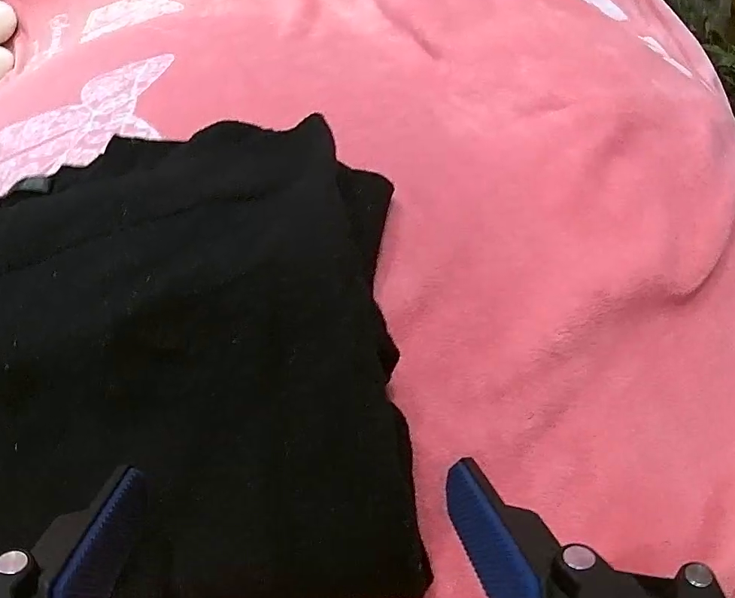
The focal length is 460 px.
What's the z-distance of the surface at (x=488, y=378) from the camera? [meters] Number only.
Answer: 0.187
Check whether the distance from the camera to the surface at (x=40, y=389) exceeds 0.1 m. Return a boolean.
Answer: true
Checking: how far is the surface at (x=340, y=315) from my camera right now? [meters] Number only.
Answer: 0.172
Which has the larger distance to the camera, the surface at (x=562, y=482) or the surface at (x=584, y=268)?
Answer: surface at (x=584, y=268)
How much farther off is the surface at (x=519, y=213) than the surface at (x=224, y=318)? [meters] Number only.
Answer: 0.081
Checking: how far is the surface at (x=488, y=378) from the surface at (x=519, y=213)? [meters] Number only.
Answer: 0.109
